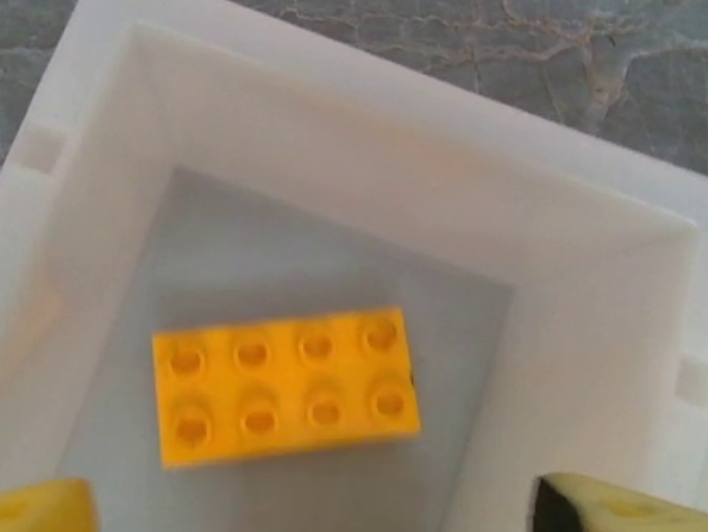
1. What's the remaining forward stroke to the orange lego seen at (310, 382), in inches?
2.4 in
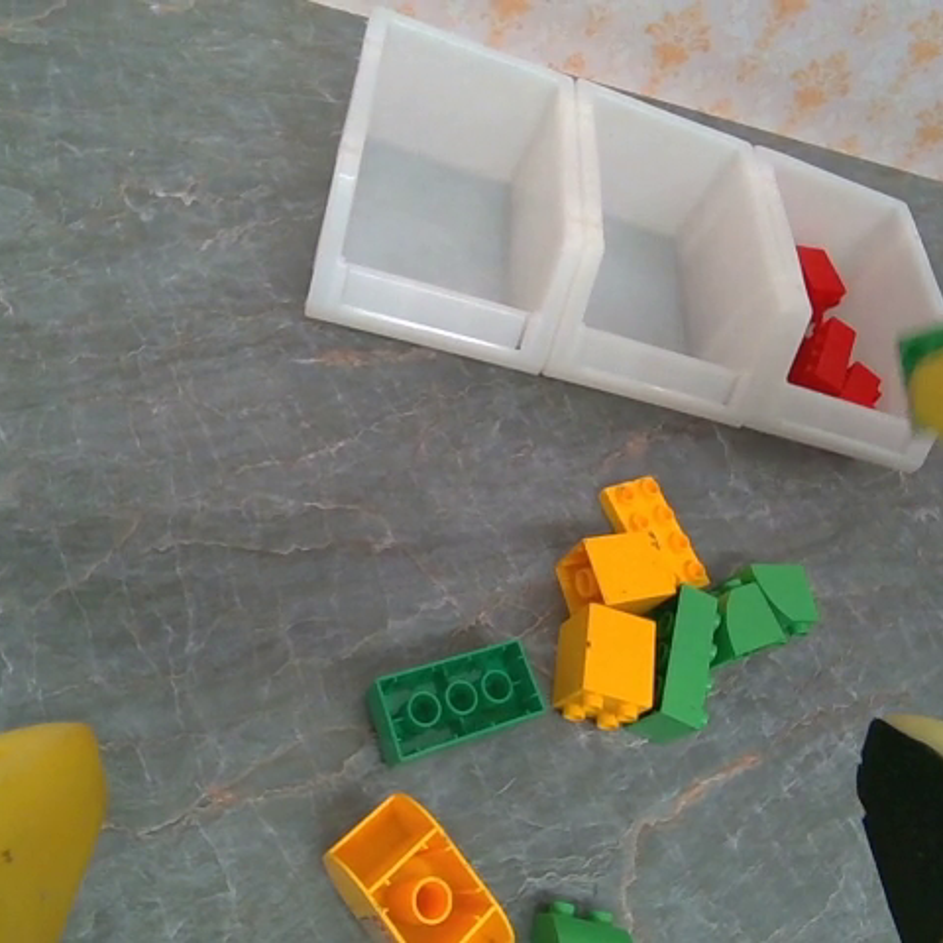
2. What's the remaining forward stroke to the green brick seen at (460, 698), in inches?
6.7 in
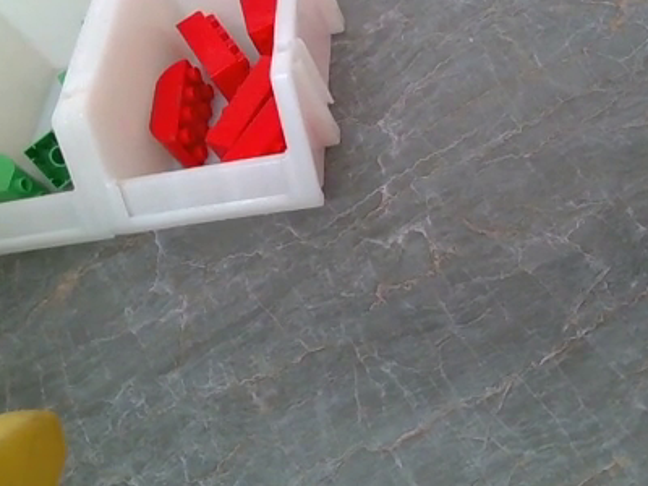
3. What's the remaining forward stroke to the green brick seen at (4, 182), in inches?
10.7 in
